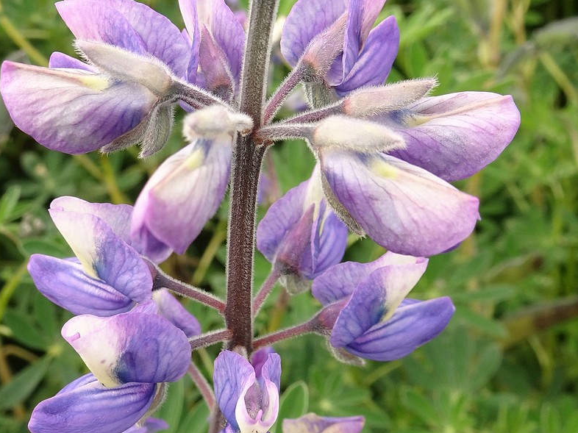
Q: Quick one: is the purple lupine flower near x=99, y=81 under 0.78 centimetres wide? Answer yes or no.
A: No
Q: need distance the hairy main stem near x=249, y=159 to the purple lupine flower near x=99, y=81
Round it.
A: Close to 2 centimetres.
